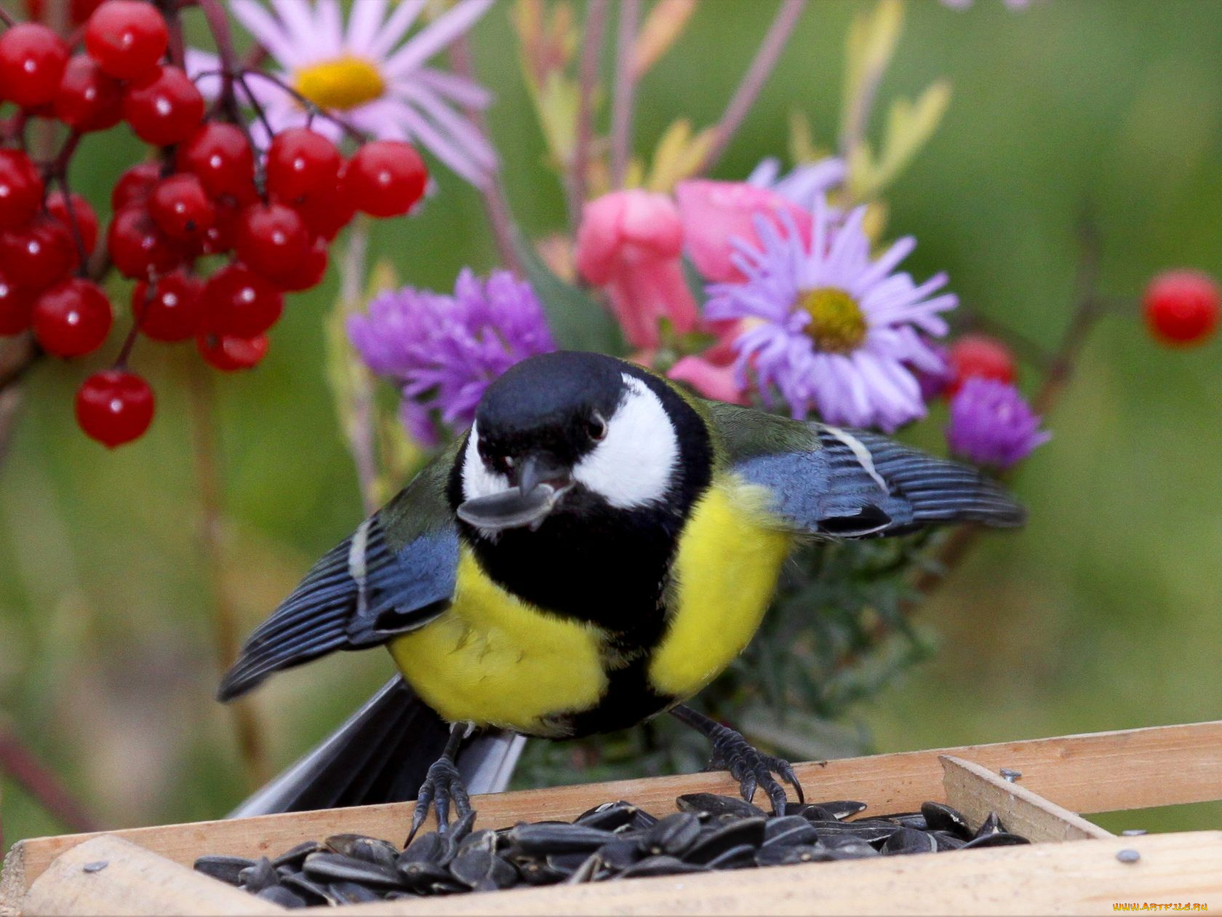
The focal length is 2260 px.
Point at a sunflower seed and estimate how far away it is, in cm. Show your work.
Location: (556, 838)
Edge pixels: (510, 839), (615, 836)
Apparent span = sqrt((615 - 510)^2 + (839 - 836)^2) = 105 px
Physical span: about 1.6 cm
Distance = focal length * physical span / apparent span = 2260 * 1.6 / 105 = 34.4 cm
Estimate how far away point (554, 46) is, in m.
0.469
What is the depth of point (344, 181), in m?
0.370
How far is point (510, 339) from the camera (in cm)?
42.2
